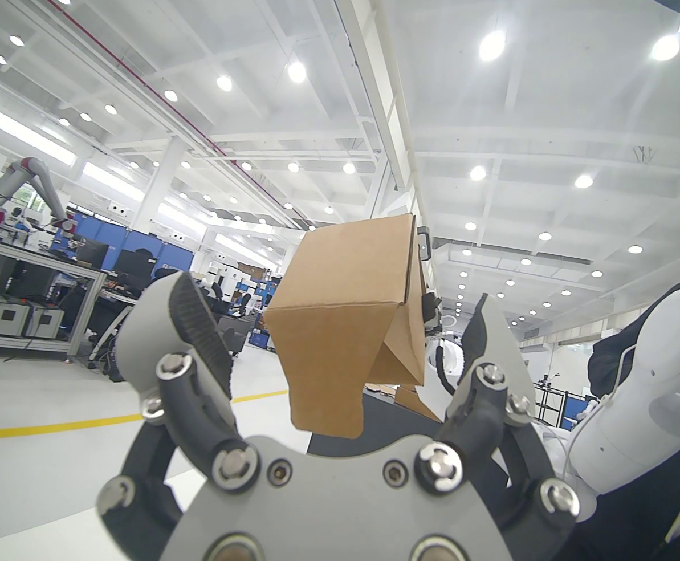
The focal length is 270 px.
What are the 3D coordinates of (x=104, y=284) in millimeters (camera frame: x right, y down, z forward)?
(-2283, 35, 2540)

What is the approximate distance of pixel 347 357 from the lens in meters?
0.14

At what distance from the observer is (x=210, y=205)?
6.43 m

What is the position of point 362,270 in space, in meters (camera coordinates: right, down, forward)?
(0.013, -0.006, 0.157)

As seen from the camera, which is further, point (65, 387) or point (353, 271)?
point (65, 387)

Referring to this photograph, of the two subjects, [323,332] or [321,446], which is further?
[321,446]

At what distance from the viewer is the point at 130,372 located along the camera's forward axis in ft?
0.25

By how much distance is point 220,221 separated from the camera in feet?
20.63

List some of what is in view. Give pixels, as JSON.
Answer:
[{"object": "white hall ceiling", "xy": [497, 149]}]

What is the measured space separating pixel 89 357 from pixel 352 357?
344.5 centimetres

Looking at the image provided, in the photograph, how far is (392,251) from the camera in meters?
0.16

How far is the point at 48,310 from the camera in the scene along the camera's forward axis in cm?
221.6

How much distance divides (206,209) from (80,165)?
2859 millimetres

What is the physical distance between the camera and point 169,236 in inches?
235.78

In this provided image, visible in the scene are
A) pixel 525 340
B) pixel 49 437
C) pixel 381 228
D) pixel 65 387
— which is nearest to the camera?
pixel 381 228

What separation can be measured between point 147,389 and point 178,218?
7.16 meters

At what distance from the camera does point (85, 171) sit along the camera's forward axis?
225.97 inches

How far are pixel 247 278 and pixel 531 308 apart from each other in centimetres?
711.7
